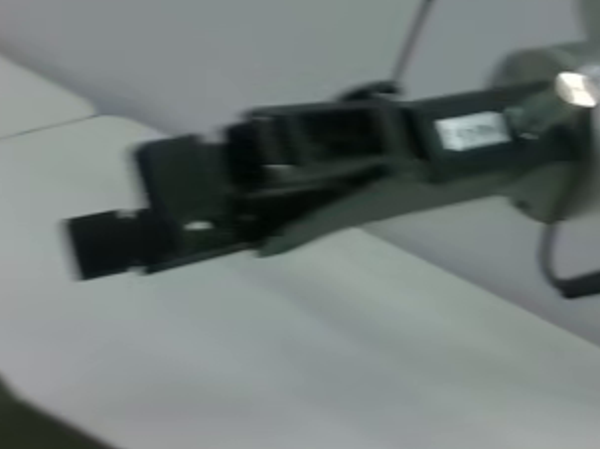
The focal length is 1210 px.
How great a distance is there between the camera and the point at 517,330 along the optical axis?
0.759 m

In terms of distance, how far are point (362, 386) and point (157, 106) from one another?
335 millimetres

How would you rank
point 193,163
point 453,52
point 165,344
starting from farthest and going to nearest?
point 453,52 → point 165,344 → point 193,163

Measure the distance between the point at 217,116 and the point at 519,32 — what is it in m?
0.216

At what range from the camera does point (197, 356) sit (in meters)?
0.559

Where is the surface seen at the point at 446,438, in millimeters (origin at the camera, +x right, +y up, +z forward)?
(69, -101, 583)

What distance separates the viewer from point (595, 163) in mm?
426

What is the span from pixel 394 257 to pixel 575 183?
1.199ft

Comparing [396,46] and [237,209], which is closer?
[237,209]

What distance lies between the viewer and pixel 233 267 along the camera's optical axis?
2.213 feet

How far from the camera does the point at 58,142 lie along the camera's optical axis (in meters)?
0.755

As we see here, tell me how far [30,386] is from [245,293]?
18.8cm

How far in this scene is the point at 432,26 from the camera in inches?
30.76

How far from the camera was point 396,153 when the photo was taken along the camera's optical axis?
40.2cm

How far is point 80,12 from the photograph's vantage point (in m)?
0.861

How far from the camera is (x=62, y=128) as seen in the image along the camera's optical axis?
2.567 feet

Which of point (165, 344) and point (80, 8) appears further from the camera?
point (80, 8)

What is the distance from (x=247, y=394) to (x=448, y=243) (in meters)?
0.302

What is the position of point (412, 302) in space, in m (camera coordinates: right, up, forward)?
(0.067, -0.047, 0.733)

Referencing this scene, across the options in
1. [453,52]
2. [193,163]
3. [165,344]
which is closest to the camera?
[193,163]

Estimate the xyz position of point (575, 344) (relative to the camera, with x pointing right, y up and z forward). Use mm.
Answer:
(172, -75, 776)

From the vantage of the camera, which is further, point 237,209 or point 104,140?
point 104,140

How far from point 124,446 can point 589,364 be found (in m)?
0.373
